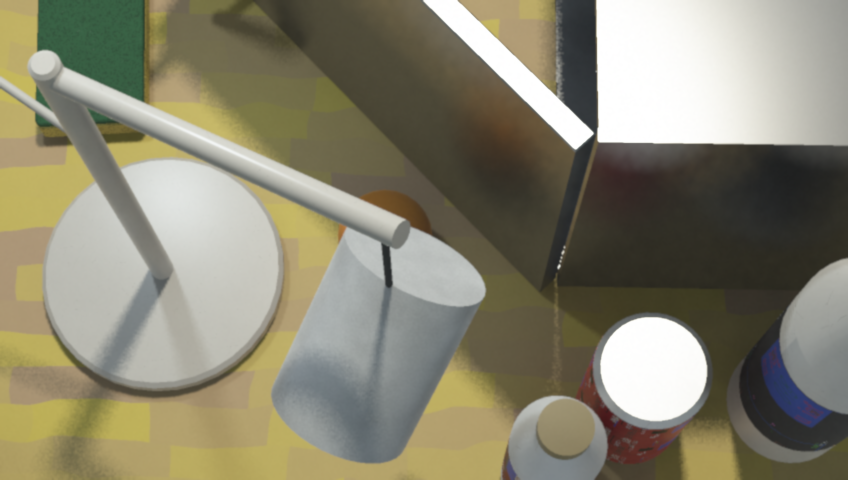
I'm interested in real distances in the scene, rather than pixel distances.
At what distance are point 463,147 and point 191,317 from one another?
21.2cm

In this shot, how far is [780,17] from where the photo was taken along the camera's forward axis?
2.453ft

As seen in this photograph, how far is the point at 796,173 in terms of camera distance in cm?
76.3

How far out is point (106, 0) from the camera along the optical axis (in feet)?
3.290

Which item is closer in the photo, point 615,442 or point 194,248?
point 615,442

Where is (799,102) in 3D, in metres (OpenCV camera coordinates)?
(0.184, -0.067, 0.733)

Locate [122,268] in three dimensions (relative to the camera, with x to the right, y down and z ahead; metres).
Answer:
(-0.192, 0.018, 0.955)

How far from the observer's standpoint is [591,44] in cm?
101.0

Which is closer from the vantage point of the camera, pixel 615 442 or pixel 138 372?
pixel 615 442

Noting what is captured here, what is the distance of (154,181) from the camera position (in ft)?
3.194

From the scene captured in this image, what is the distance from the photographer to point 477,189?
35.78 inches

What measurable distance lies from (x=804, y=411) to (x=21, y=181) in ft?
1.709

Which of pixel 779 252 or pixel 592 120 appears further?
pixel 592 120

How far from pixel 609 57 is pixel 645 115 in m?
0.035

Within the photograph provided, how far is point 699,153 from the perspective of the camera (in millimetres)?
739

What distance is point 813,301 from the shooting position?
0.756 meters

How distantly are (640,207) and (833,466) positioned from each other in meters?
0.236
